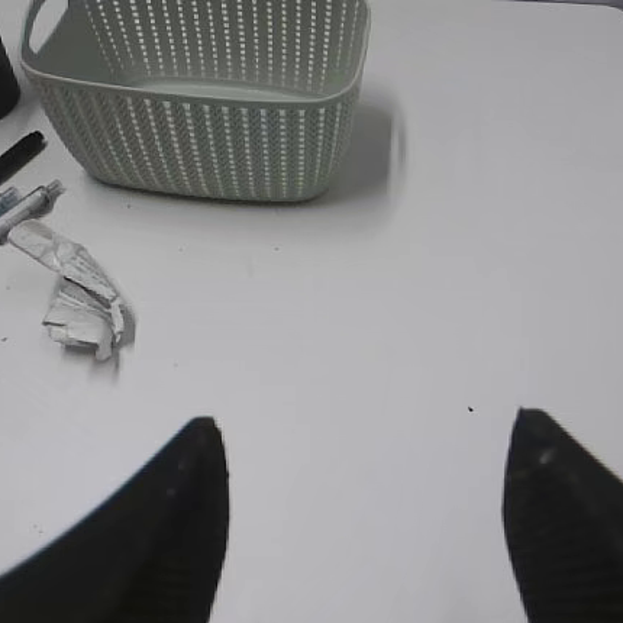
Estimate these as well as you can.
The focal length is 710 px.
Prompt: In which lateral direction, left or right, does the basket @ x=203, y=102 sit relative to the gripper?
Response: left

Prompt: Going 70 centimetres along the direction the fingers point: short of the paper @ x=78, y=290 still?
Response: No

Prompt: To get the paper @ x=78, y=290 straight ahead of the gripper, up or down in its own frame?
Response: down

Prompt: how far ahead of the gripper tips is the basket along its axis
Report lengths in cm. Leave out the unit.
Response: 32.2

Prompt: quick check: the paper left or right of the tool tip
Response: left

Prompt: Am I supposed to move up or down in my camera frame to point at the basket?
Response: up

